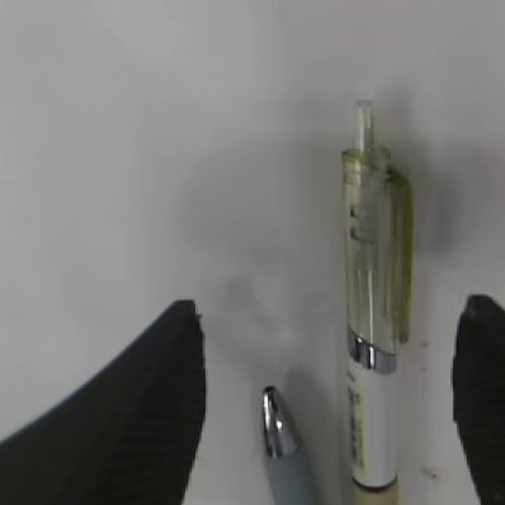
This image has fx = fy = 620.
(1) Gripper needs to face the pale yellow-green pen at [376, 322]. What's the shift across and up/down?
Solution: Shift 1.2 cm to the right and 1.5 cm down.
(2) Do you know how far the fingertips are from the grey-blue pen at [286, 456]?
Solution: Something like 5.4 cm.
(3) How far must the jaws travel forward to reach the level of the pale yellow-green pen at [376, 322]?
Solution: 1.8 cm ahead.
